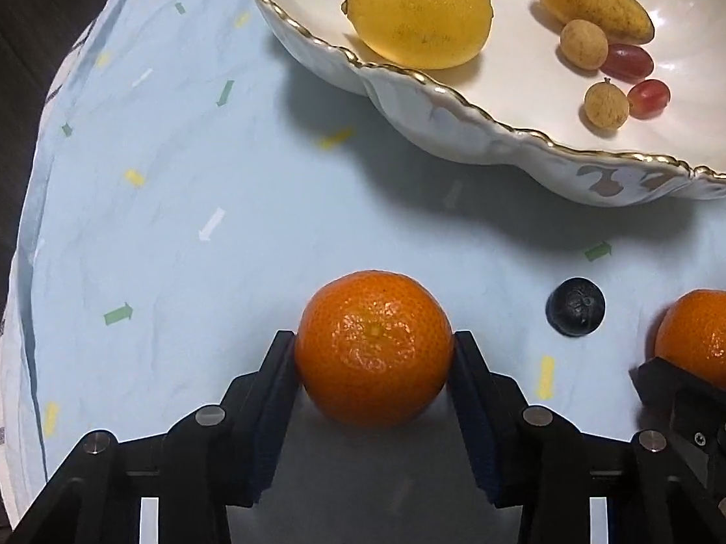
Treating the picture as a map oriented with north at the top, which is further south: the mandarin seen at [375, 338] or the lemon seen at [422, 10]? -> the mandarin
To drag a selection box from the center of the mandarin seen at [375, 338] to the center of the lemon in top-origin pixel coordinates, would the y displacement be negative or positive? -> negative
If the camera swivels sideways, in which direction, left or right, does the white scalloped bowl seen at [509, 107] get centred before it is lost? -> right
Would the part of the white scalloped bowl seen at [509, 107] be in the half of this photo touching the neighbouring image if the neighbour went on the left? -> no
